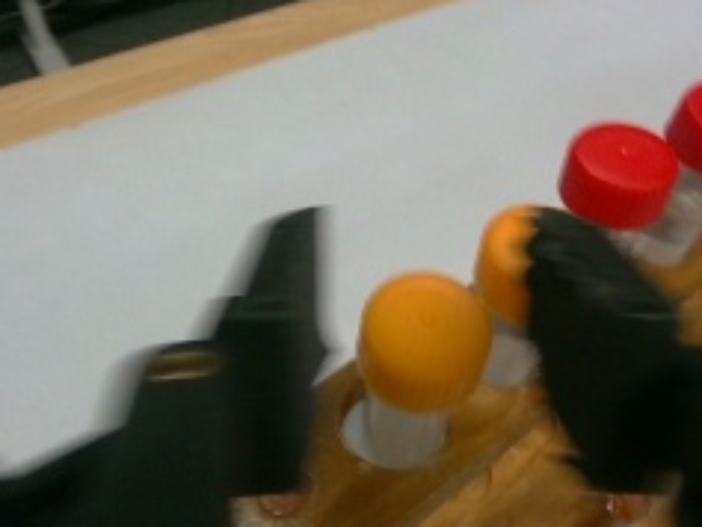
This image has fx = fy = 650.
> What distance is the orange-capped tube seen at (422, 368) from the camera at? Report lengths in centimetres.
I'd say 10.8 centimetres.
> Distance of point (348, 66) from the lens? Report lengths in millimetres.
Approximately 396 millimetres.
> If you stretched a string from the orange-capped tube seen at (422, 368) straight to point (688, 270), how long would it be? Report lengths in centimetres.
About 9.5 centimetres, straight-line.
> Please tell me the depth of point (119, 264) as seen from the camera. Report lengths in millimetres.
Its depth is about 281 millimetres.
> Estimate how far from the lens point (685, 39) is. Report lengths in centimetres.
About 42.3 centimetres from the camera.
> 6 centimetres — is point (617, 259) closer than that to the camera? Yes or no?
no
